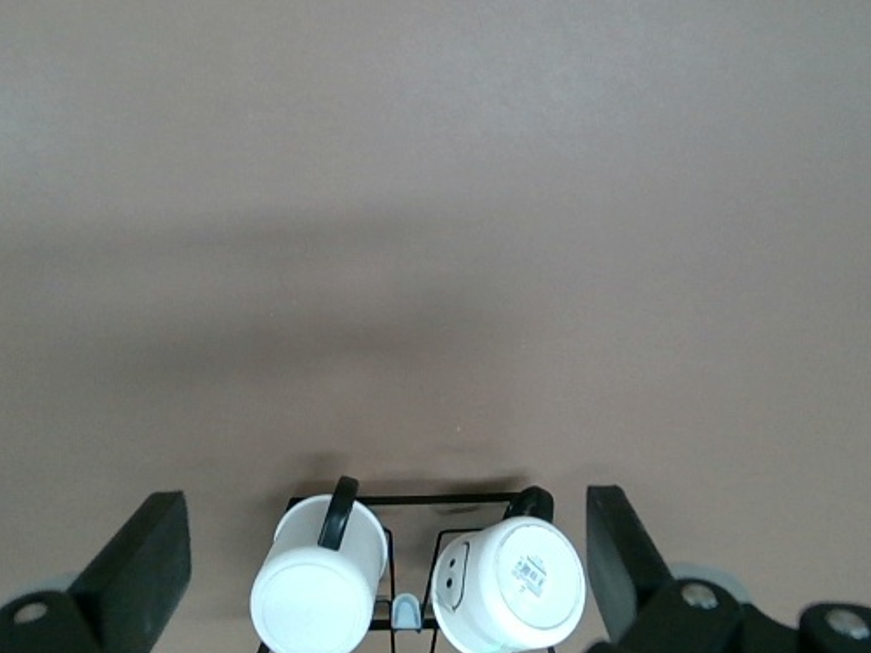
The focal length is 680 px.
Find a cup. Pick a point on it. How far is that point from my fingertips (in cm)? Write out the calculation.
Where the fingertips would meet: pixel (389, 500), depth ~ 16.4 cm
Cup: pixel (315, 587), depth ~ 48.3 cm
Ahead = object depth - fingertip depth = 48.3 - 16.4 = 31.9 cm
Right of the fingertips ~ -7.5 cm
Down from the fingertips ~ 18.0 cm
Straight-line distance = sqrt(ahead**2 + right**2 + down**2) = sqrt(31.9**2 + (-7.5)**2 + 18.0**2) = 37.4 cm
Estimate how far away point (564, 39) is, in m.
0.547
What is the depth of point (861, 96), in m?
0.552
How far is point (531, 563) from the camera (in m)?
0.502
